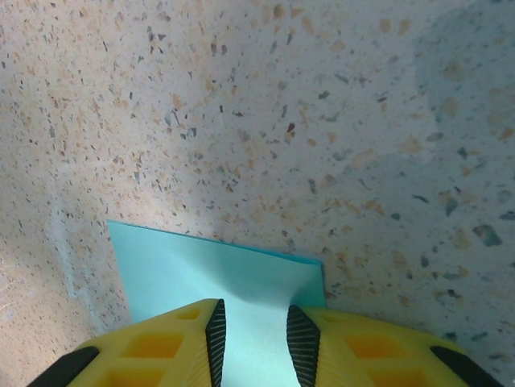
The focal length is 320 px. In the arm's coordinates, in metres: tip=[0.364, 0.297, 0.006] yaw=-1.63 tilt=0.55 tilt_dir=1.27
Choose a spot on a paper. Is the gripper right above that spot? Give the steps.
Paper: at (170, 270)
Spot straight below the gripper: (268, 308)
Gap right in the image ≈ -0.042 m
Gap up in the image ≈ 0.000 m
Image right, in the arm's axes = (cos(yaw), sin(yaw)) = (cos(-1.63), sin(-1.63)) = (-0.059, -0.998)
Image up, in the arm's axes = (-sin(yaw), cos(yaw)) = (0.998, -0.059)
Move = gap right * image right + gap up * image up = -0.042 * (-0.059, -0.998) + 0.000 * (0.998, -0.059) = (0.002, 0.042) m
Target = tip + move = (0.364, 0.297) + (0.002, 0.042) = (0.366, 0.339) m
Length of the move = sqrt(0.002^2 + 0.042^2) = 0.042 m
Lined up (within 0.02 m)? 0.042 >= 0.02, so no
